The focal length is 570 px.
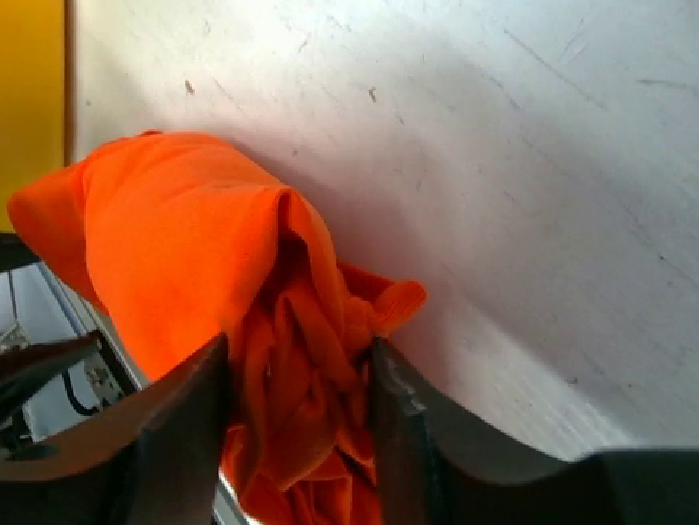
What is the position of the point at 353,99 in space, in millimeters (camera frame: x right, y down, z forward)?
(1, -48, 172)

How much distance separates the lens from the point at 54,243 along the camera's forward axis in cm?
25.2

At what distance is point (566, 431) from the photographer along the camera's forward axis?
5.90 inches

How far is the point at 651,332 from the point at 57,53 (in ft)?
1.040

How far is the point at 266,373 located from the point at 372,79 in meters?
0.088

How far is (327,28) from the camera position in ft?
0.563

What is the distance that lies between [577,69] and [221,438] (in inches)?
4.24

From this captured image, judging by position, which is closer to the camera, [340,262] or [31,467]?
[31,467]

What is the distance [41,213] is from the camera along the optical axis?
24.5 centimetres

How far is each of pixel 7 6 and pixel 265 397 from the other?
0.256 metres

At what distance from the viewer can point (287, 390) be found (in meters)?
0.136

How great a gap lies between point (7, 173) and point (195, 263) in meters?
0.252

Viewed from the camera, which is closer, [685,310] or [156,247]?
[685,310]

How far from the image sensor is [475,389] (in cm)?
16.9

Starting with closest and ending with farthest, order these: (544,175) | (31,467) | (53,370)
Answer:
(31,467) < (544,175) < (53,370)

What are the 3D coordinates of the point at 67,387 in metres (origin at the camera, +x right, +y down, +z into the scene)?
(-0.269, 0.119, 0.525)

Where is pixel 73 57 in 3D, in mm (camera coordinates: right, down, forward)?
(-157, -116, 319)

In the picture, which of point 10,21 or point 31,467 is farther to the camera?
point 10,21

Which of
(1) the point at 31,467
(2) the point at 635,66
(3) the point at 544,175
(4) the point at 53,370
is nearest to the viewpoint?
(1) the point at 31,467

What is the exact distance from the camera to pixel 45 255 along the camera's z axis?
258 millimetres

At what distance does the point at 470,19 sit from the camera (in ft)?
0.451

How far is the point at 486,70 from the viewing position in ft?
0.454

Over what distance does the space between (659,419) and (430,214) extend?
2.99 inches
